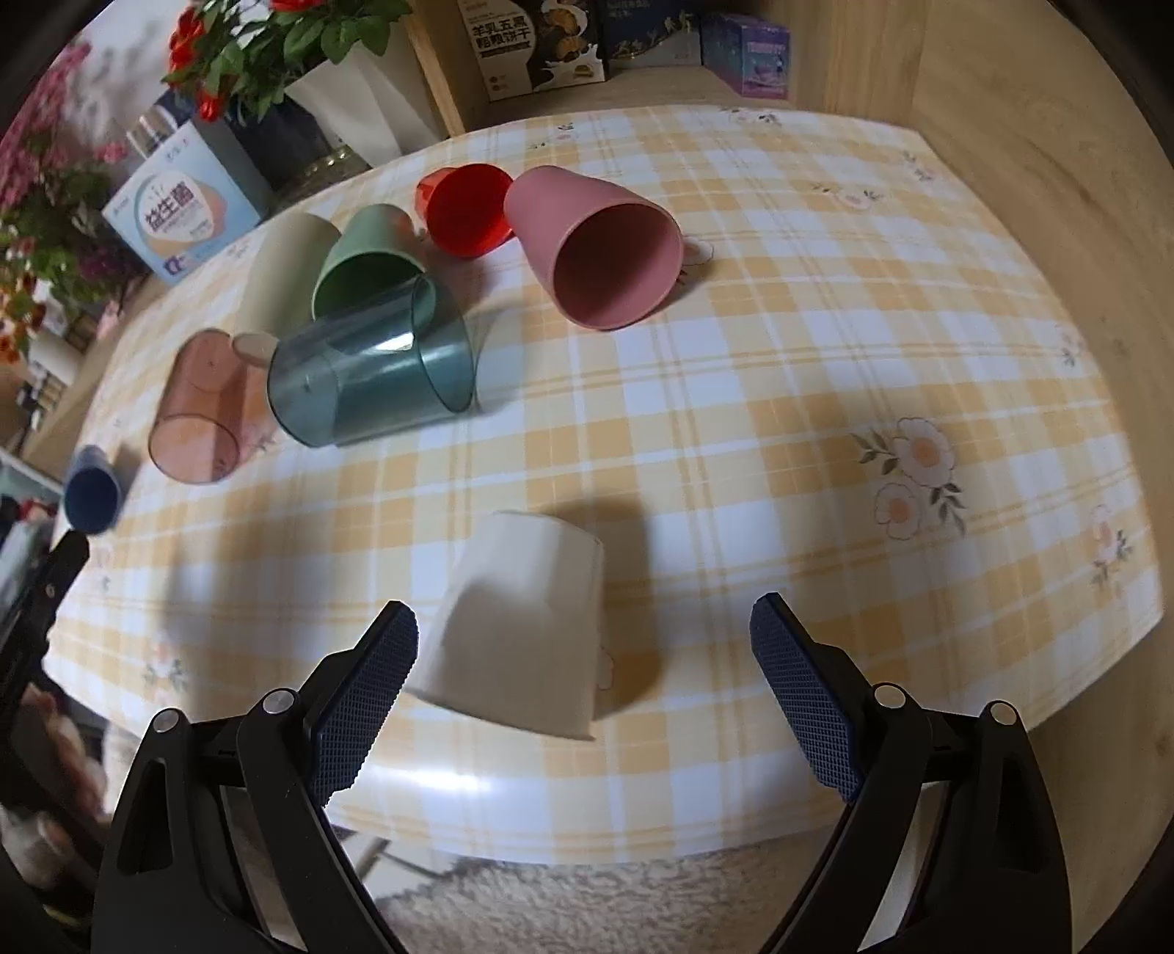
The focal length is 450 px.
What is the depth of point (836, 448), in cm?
18.5
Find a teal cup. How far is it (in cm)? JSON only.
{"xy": [381, 365], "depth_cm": 17.3}
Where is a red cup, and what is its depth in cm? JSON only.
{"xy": [458, 200], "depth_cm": 24.3}
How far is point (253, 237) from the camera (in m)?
0.404
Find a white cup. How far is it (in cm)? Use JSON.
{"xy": [511, 647], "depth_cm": 12.2}
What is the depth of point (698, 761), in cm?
14.7
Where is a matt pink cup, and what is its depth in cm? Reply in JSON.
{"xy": [605, 249], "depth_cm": 23.9}
